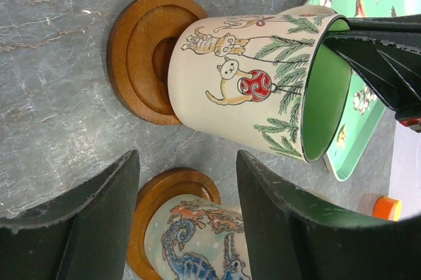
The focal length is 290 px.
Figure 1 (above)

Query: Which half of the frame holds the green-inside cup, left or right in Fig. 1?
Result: right
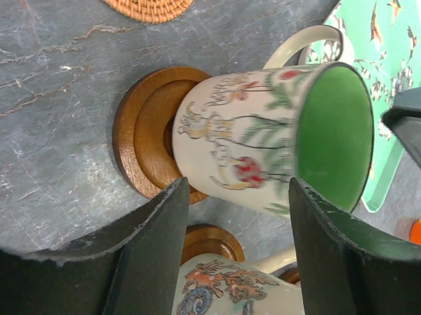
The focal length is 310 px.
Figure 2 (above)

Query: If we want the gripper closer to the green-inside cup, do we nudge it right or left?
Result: right
